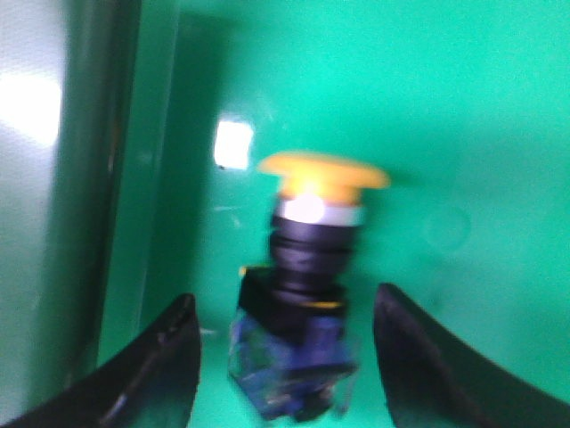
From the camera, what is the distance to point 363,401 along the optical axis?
0.172 m

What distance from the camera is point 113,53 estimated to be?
10.1cm

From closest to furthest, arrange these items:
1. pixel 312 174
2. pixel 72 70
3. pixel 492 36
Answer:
pixel 72 70
pixel 312 174
pixel 492 36

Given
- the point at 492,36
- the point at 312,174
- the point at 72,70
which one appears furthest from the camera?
the point at 492,36

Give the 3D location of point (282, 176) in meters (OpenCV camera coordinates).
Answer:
(0.000, -0.010, 0.163)

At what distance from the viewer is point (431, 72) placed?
157 mm

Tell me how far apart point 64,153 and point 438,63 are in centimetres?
12.5

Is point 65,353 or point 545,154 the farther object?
point 545,154

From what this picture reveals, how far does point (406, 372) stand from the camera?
9.1cm

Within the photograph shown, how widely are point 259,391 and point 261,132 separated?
0.287 ft

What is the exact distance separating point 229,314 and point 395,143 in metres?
0.090

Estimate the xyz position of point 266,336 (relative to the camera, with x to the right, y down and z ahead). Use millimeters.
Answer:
(-5, 39, 130)

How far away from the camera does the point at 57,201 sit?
0.327 ft

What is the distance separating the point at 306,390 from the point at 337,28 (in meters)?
0.121

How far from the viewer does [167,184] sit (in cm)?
16.4

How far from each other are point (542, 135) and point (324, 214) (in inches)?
3.59

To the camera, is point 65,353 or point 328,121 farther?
point 328,121

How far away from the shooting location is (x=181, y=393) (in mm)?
95

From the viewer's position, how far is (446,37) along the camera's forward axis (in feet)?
0.509

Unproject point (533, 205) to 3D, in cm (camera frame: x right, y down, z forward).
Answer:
(9.1, 0.1, 16.1)

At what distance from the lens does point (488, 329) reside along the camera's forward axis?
16.7 cm

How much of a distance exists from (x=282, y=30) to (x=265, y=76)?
0.017 m

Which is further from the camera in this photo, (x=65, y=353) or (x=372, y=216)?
(x=372, y=216)
